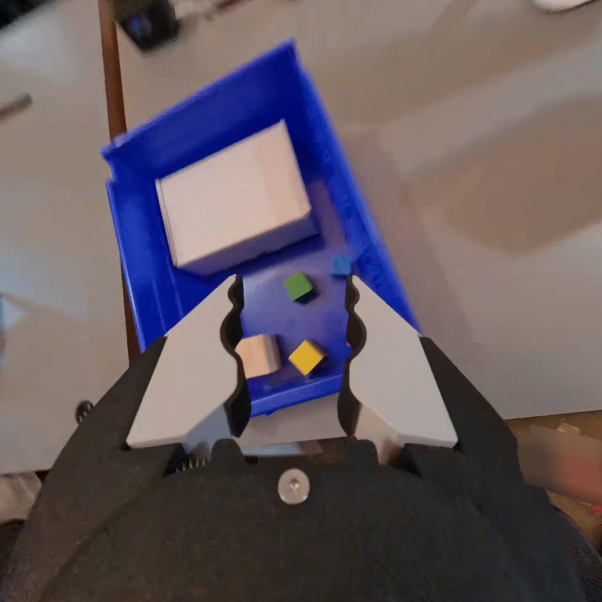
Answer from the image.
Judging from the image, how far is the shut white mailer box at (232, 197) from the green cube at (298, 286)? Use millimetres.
113
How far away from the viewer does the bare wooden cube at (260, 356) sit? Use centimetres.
26.3
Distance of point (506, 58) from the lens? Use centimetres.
28.2
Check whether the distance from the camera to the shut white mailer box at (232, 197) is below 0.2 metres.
no
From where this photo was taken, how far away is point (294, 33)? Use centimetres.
34.9
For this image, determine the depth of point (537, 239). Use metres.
0.255
